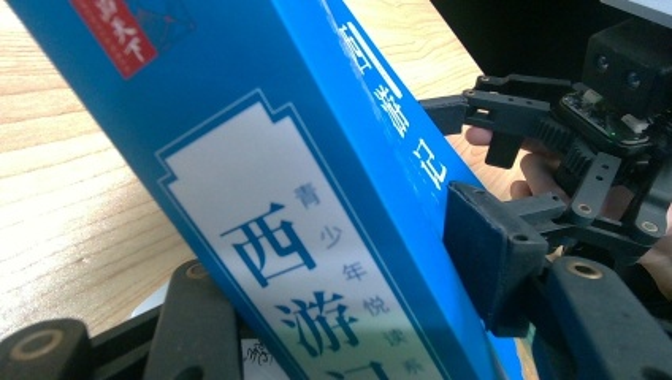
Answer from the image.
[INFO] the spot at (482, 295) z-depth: 8.0cm
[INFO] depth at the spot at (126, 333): 6.5cm
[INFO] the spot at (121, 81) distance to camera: 4.7cm
